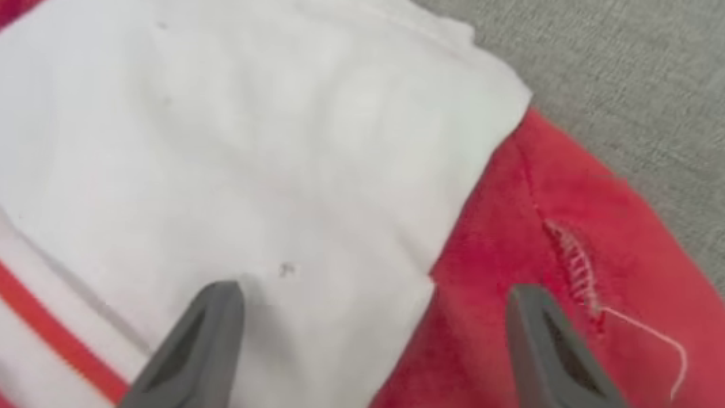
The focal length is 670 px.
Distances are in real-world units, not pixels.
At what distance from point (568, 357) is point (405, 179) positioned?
43 millimetres

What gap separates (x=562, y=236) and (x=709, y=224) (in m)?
0.048

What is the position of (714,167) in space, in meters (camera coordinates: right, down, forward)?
(0.083, -0.009, 0.158)

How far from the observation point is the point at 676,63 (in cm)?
17.2

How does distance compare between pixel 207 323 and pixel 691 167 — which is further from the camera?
pixel 691 167

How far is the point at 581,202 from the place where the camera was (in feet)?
0.423

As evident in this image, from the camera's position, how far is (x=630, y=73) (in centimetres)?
17.2

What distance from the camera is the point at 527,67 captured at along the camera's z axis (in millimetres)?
177

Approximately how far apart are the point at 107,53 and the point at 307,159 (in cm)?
3.9

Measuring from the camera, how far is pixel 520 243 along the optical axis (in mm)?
127

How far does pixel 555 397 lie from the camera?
0.274 feet

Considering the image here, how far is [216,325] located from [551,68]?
0.396 feet

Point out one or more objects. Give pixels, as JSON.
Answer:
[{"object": "loose thread", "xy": [644, 327]}]

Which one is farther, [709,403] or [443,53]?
[443,53]

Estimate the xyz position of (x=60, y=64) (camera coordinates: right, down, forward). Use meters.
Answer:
(-0.052, -0.024, 0.116)

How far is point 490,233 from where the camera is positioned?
127 millimetres

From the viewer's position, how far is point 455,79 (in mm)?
130
